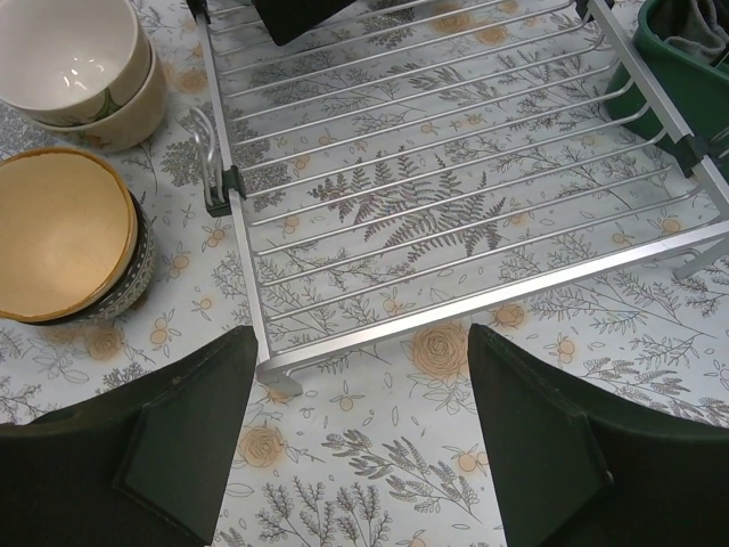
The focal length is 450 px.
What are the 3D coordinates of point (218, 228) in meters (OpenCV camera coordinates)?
(-0.119, -0.041, 0.364)

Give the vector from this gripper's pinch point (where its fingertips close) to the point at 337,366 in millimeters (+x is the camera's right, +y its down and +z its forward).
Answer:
(-18, 44, 171)

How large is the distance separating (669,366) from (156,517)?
334 millimetres

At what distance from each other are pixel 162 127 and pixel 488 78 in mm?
296

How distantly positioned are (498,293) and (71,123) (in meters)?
0.32

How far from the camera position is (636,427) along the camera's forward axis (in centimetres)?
6.6

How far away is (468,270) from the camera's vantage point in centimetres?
33.8

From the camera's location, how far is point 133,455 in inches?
2.89

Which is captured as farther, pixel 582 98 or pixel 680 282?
pixel 582 98

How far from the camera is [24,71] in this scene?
1.137 feet

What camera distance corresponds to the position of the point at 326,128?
15.34 inches

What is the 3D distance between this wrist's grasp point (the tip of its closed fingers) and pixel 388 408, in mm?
175

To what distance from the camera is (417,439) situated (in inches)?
11.83

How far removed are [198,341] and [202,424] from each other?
0.25 meters

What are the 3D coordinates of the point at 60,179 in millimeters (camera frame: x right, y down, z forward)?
(-210, -68, 305)

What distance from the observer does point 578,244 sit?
0.34m

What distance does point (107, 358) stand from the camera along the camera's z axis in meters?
0.33

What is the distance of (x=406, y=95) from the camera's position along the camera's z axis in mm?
396

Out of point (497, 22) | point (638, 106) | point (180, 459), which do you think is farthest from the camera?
point (497, 22)

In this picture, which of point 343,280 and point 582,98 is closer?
point 343,280

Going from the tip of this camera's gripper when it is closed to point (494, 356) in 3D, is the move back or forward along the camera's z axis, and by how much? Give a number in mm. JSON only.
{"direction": "back", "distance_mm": 29}

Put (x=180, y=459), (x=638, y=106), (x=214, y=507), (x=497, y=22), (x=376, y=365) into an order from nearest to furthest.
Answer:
(x=180, y=459), (x=214, y=507), (x=376, y=365), (x=638, y=106), (x=497, y=22)

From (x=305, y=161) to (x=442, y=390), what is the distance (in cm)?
21.7

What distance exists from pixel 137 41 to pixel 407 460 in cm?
35.1

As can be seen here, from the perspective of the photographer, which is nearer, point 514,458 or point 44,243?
point 514,458

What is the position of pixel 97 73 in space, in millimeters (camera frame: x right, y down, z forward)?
(-227, -174, 376)

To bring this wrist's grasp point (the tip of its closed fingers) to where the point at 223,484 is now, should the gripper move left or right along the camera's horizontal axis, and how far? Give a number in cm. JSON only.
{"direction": "left", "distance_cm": 3.6}
